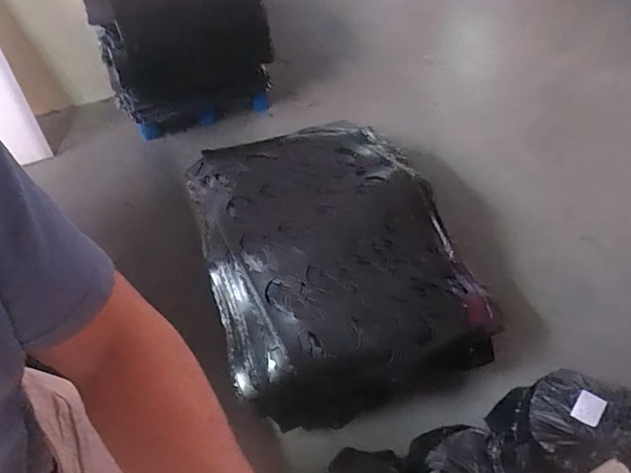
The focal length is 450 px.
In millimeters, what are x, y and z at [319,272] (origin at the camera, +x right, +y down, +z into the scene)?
(10, 93, 1169)

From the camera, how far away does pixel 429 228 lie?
125.1 centimetres

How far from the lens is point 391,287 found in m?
1.158

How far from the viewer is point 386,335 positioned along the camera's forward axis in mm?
1078

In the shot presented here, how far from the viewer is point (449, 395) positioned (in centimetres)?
120.6

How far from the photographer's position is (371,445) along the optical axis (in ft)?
3.716

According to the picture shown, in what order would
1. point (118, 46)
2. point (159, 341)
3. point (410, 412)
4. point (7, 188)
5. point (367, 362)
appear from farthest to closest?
point (118, 46)
point (410, 412)
point (367, 362)
point (159, 341)
point (7, 188)

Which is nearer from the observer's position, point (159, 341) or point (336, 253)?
point (159, 341)

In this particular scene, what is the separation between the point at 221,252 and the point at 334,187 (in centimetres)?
37.8

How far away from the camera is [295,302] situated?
112.9 cm

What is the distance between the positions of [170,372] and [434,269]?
0.970 m

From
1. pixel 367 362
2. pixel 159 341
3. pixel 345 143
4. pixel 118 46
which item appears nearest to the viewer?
pixel 159 341

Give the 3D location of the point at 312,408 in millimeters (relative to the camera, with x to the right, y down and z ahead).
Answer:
(-7, 428, 1106)

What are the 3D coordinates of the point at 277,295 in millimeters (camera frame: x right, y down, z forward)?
(-98, 153, 1156)

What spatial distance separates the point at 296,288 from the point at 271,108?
57.17 inches

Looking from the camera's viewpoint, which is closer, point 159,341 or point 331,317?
point 159,341

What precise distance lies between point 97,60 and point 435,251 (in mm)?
1806

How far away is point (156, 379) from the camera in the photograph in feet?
1.054

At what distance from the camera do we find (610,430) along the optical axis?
0.934 meters

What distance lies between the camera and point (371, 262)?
119.3 cm

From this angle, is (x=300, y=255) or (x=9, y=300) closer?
(x=9, y=300)

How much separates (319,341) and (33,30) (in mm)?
1958

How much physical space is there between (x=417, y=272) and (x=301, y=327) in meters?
0.344
